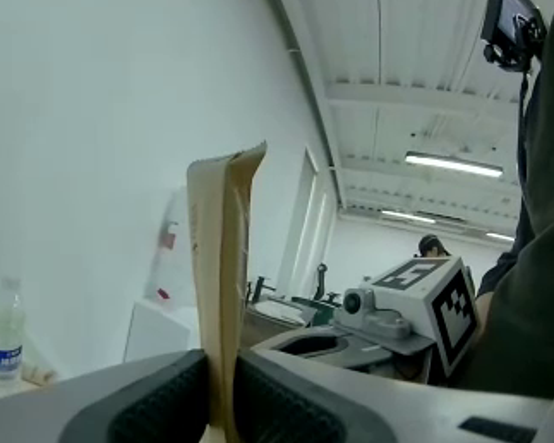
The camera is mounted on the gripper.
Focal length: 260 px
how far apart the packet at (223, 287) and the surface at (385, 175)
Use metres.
Roughly 4.249 m in a straight line.
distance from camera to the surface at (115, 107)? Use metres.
Looks like 0.639 m.
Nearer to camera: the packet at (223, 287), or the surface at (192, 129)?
The packet at (223, 287) is nearer.
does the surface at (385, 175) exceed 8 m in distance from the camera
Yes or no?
no
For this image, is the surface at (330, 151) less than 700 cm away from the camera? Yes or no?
yes
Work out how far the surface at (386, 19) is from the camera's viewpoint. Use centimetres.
The depth is 160.1 cm.
